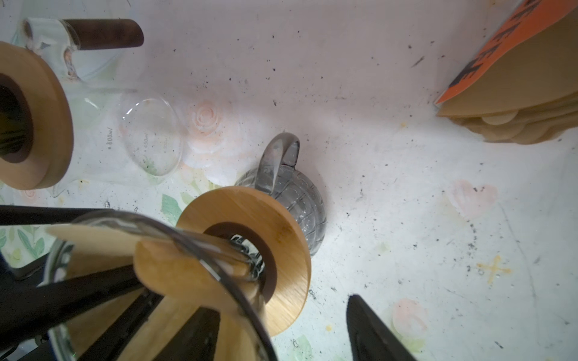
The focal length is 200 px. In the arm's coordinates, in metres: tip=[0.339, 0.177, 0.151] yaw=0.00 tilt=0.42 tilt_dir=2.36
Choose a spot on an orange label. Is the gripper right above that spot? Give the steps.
Orange label: pixel (510, 35)
Where the gripper would land: (296, 272)
Offset right in the image ≈ 0.126 m
Offset up in the image ≈ 0.138 m
Image right, in the arm's axes = (cos(yaw), sin(yaw)) = (cos(0.00), sin(0.00)) = (1.000, 0.000)
Image up, in the arm's axes = (-sin(yaw), cos(yaw)) = (0.000, 1.000)
Move = offset right * image right + offset up * image up = 0.126 * (1.000, 0.000) + 0.138 * (0.000, 1.000) = (0.126, 0.138) m
Goal = tip + move = (0.339, 0.177) + (0.126, 0.138) = (0.465, 0.315) m
Distance to move = sqrt(0.126^2 + 0.138^2) = 0.187 m
Lined up (within 0.02 m)? 0.187 >= 0.02, so no
